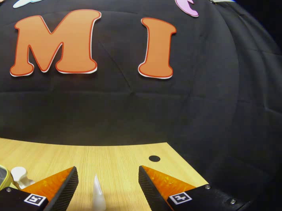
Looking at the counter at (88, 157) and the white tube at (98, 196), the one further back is the counter.
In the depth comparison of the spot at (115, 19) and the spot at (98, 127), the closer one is the spot at (115, 19).
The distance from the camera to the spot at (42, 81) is 367 millimetres.
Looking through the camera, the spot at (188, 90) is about 602 millimetres away.
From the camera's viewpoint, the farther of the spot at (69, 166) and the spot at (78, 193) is the spot at (69, 166).
